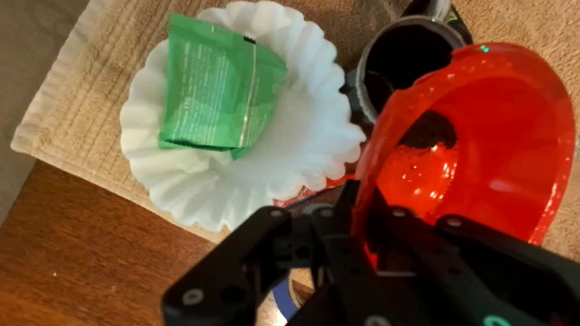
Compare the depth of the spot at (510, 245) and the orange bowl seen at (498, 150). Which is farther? Between the spot at (510, 245) and the orange bowl seen at (498, 150), the object deeper in the scene is the orange bowl seen at (498, 150).
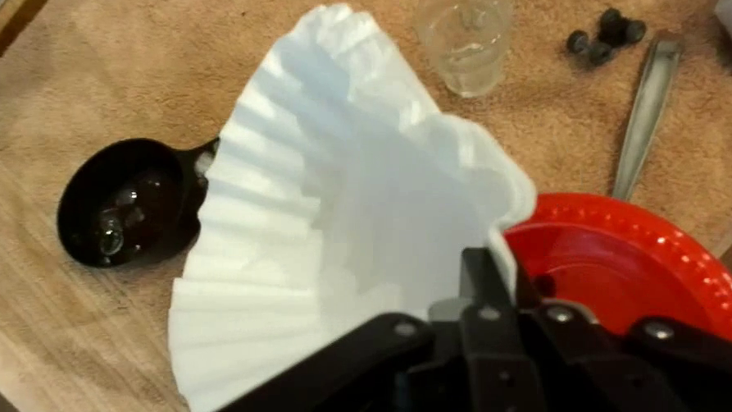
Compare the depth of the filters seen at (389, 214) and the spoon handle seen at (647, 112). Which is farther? Between the filters seen at (389, 214) and the spoon handle seen at (647, 112), the object deeper in the scene is the spoon handle.
